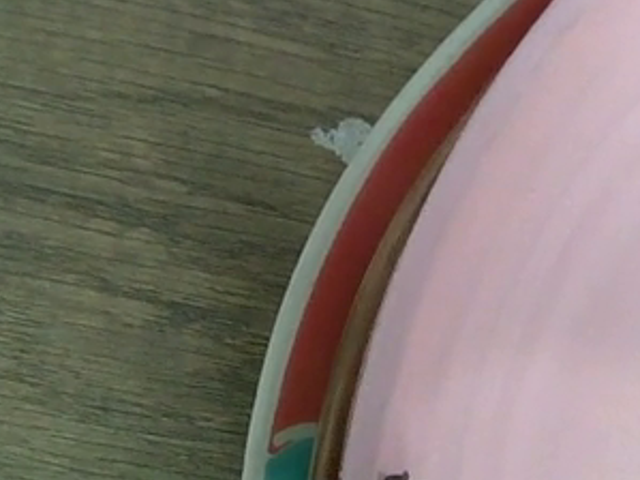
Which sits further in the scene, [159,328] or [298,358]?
[159,328]

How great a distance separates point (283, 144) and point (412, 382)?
2.03 inches

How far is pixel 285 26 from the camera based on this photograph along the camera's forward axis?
0.135 m

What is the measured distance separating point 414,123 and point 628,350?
0.042 meters

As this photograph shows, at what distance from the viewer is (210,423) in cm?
13.6

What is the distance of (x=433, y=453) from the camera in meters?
0.101

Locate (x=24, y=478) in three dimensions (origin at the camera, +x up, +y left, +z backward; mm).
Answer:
(-38, 47, -135)

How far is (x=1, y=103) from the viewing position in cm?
13.4

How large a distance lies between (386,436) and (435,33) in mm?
70

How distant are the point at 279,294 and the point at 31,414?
0.044m

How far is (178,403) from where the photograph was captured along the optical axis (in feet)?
0.445

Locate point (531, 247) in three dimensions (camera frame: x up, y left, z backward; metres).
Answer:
(-0.001, -0.027, -0.105)

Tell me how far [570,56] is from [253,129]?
54mm

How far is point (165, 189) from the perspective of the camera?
135mm

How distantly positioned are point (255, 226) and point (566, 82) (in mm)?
56

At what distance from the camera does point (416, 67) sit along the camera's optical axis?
137 millimetres

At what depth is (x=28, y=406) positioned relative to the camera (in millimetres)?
135

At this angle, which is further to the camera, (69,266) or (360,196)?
(69,266)

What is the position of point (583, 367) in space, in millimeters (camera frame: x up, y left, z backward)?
(-17, -35, -110)

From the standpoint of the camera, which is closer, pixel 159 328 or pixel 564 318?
pixel 564 318

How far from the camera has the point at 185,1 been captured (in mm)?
135
